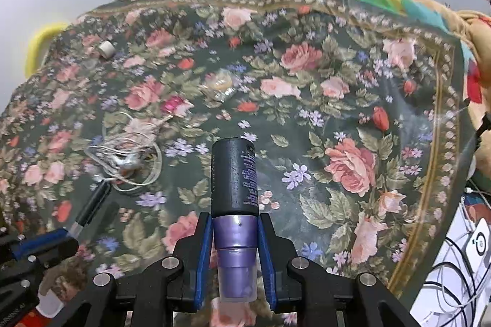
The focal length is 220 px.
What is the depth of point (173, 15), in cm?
34.7
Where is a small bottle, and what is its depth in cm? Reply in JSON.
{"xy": [234, 185], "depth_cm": 11.2}
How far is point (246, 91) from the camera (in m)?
0.253
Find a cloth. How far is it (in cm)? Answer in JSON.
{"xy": [347, 99], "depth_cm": 22.3}
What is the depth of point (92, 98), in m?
0.308
